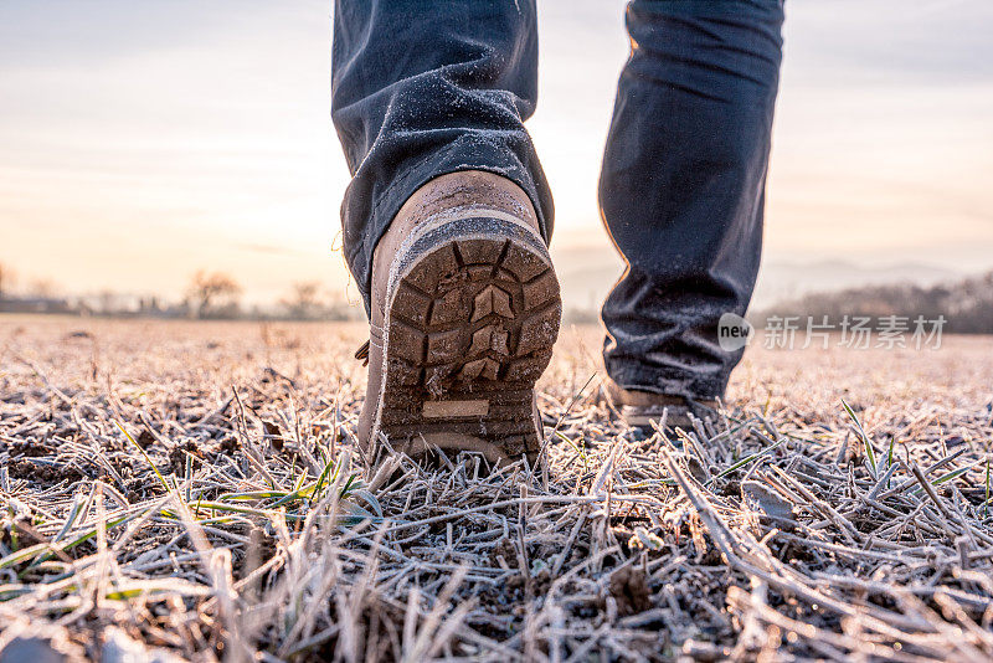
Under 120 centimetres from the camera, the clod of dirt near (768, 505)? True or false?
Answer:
true
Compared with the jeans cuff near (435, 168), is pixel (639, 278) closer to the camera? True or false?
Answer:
false
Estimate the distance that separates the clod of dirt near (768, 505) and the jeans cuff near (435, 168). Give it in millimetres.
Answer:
I'd say 286 millimetres.
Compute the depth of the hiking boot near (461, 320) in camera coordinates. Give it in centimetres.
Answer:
It's 58.5 centimetres away.
